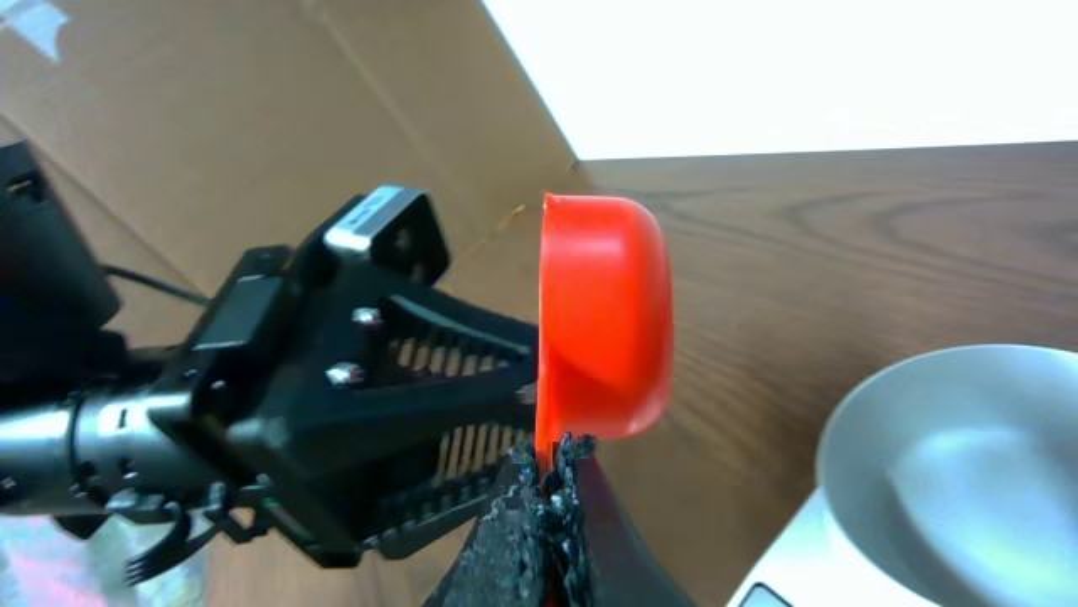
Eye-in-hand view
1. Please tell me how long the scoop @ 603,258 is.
around 5.2 cm
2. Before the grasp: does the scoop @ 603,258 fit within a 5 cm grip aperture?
yes
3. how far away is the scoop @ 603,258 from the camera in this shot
around 11.0 cm
